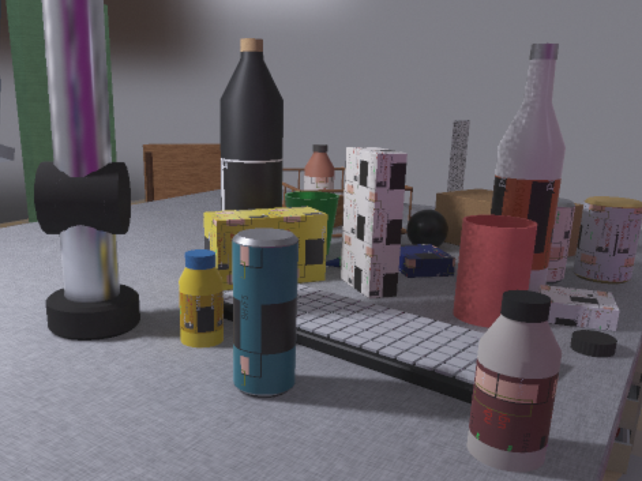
the box at pixel (425, 262) depth estimate ... 87.9 centimetres.
3D dist the spot at pixel (579, 339) to the box at pixel (425, 262) ... 28.0 centimetres.
the cap at pixel (593, 344) depth (from camera) ... 62.3 centimetres.
